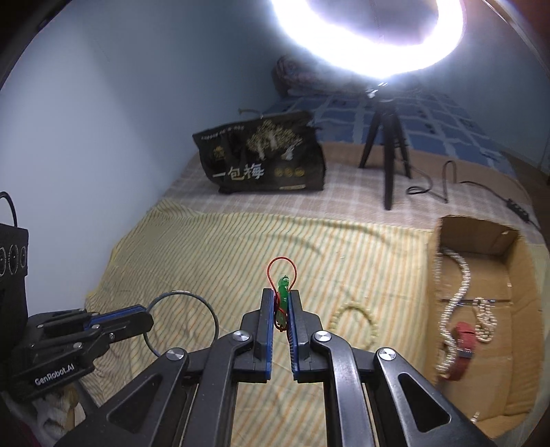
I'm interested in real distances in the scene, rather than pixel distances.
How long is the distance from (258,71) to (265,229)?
88.2cm

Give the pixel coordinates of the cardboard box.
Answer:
(516, 327)

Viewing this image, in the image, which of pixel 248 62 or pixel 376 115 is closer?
pixel 376 115

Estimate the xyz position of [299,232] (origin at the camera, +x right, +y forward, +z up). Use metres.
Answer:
(0.035, 0.323, 0.011)

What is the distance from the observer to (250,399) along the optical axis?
0.189m

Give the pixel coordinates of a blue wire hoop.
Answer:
[204,301]

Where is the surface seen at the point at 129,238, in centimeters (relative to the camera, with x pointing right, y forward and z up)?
(-35.9, 42.4, 0.2)

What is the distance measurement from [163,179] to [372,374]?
62.2cm

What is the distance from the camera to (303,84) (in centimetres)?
84.3

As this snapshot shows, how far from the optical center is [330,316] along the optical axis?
0.761 feet

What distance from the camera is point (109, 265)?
38.8cm

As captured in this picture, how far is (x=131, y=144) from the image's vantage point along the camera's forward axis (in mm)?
401

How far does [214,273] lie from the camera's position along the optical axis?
313 mm

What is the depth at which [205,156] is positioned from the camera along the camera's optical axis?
385mm

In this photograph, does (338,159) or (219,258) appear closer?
(219,258)

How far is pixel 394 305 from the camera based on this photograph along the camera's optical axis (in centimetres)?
21.7

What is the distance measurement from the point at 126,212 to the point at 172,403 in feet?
1.760

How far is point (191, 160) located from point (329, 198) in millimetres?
462

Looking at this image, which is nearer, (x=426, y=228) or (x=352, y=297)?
(x=352, y=297)
